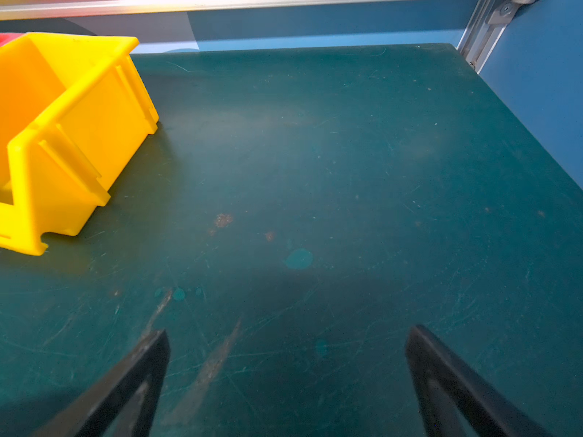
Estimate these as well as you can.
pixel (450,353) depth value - 8.1cm.
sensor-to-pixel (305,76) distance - 31.7cm.
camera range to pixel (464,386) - 7.2cm.
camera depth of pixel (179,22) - 32.5cm.
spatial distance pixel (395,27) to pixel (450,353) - 40.0cm.
